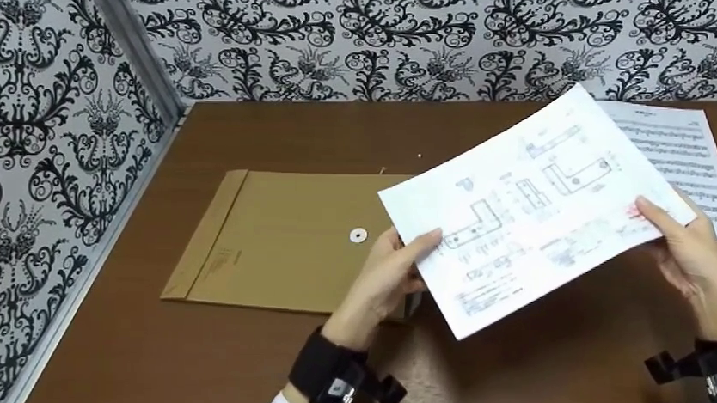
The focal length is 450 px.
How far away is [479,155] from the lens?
21.96 inches

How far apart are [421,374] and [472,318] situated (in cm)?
13.7

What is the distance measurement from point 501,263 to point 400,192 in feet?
0.50

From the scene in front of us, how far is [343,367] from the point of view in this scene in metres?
0.44

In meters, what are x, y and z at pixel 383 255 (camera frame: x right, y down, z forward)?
(0.029, 0.058, 0.491)

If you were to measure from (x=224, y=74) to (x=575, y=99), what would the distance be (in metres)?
0.64

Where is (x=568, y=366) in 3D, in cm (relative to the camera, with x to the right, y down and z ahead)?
(24.7, 19.4, 50.9)

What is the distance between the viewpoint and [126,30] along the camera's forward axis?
0.82 metres

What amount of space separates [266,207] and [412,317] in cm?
29.0

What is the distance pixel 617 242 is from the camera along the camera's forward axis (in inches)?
17.44

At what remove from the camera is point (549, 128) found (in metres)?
0.54

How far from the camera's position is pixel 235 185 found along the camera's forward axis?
761 mm

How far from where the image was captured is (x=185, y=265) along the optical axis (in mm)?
675

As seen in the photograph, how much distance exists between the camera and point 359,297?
0.46 meters

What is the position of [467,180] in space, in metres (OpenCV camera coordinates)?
(0.136, -0.026, 0.544)

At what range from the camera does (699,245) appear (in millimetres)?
416
